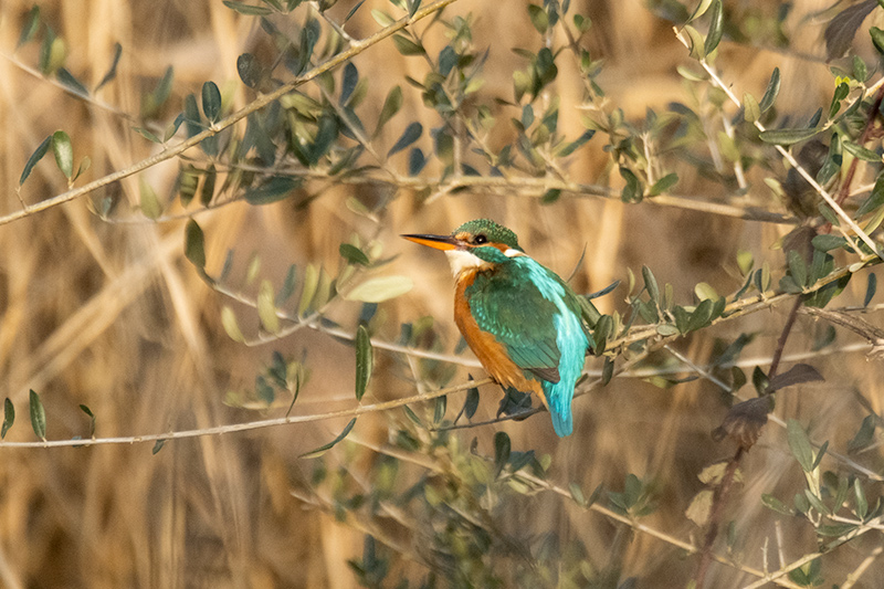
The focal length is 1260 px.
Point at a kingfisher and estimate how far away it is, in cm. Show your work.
Position in the image: (515, 314)
Edges: (460, 228), (572, 429)
Span in the image = sqrt((572 - 460)**2 + (429 - 228)**2) = 230 px
Physical span ~ 14.3 cm
Distance from the camera = focal length * physical span / span in the image = 1260 * 14.3 / 230 = 78.3 cm
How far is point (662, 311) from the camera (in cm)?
67.5
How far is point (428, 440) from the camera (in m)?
0.81
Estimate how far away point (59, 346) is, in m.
1.14
